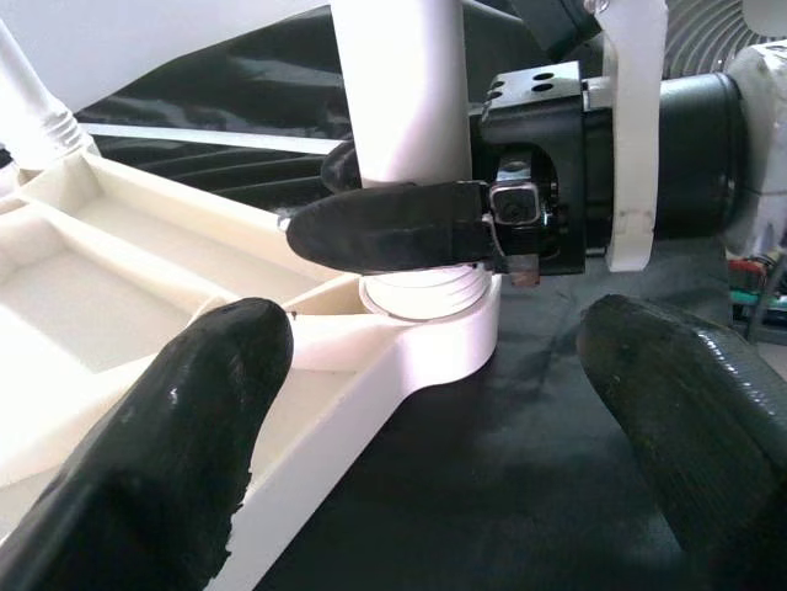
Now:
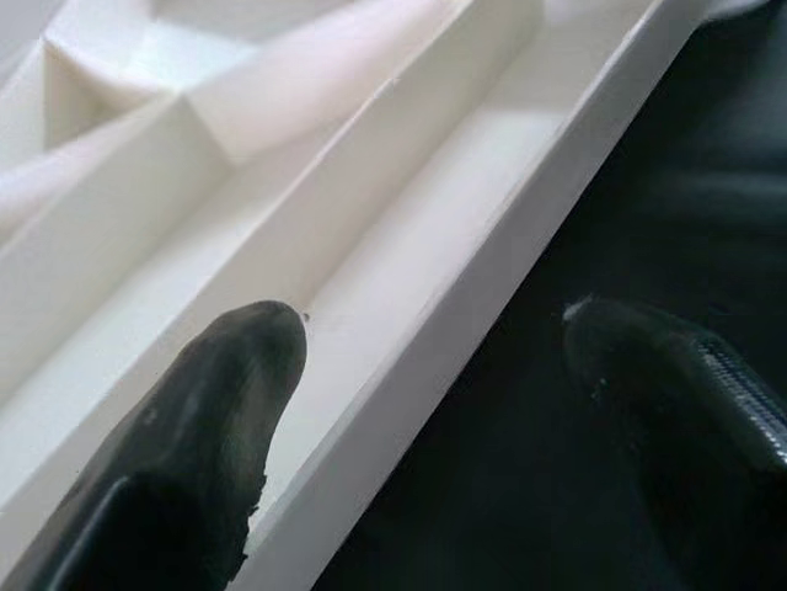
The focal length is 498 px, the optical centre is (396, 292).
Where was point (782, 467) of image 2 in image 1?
on the gripper
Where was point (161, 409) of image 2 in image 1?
on the gripper
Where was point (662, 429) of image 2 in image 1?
on the gripper
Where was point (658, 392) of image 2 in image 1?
on the gripper
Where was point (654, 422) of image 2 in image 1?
on the gripper
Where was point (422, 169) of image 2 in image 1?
hidden
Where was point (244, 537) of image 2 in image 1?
on the gripper
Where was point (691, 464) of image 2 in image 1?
on the gripper
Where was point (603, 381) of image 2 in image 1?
on the gripper
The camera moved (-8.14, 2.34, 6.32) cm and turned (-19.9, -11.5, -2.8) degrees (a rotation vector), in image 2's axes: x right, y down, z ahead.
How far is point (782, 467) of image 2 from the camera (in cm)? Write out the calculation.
Same point in image 1: it moves with the camera, so can't triangulate
Estimated depth: about 5.5 cm
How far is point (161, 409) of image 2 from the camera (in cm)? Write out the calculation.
Same point in image 1: it moves with the camera, so can't triangulate
Estimated depth: about 6.1 cm
